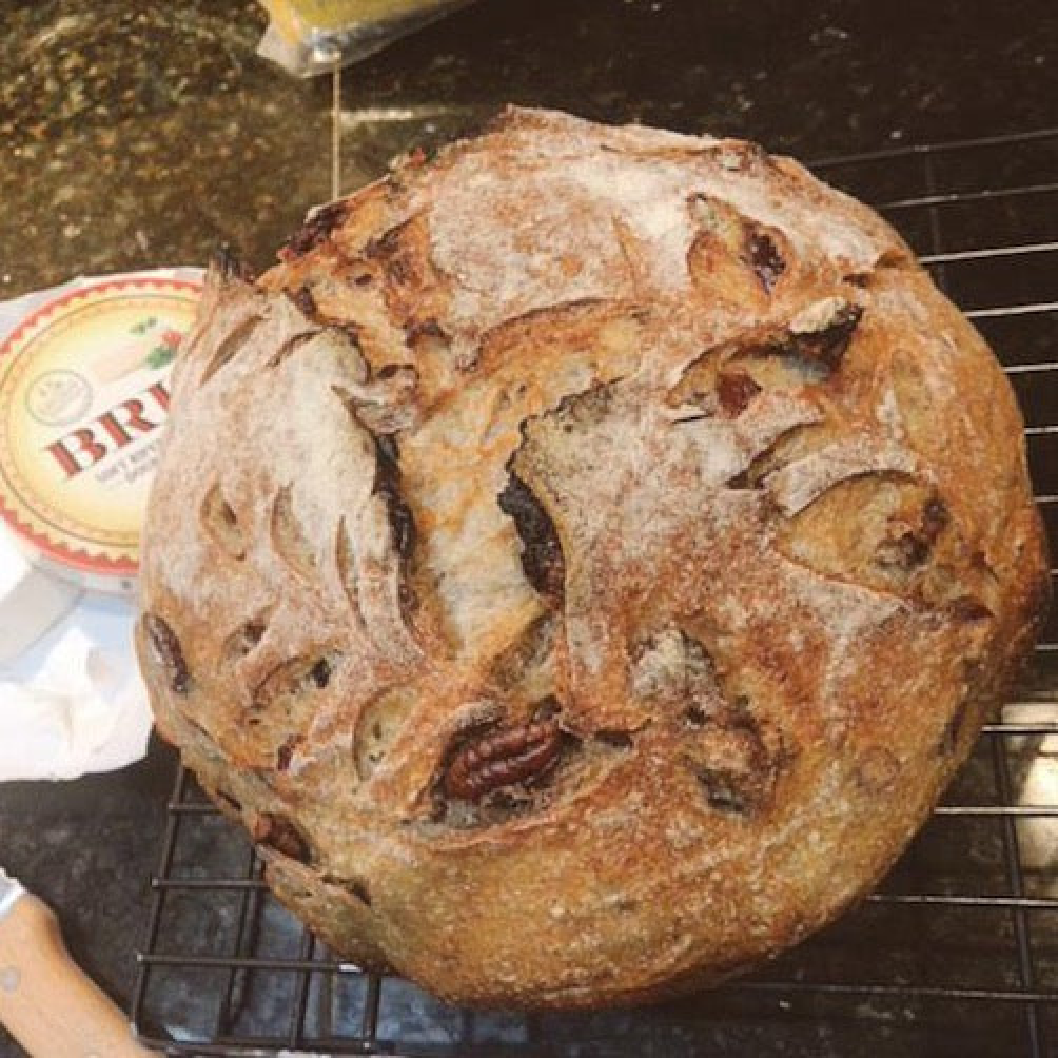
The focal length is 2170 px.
Is the round sourdough loaf at (582, 559) more than 400 mm wide, edge to edge? Return a boolean.
False

What depth does the camera see the round sourdough loaf at (582, 559) at in mm?
578

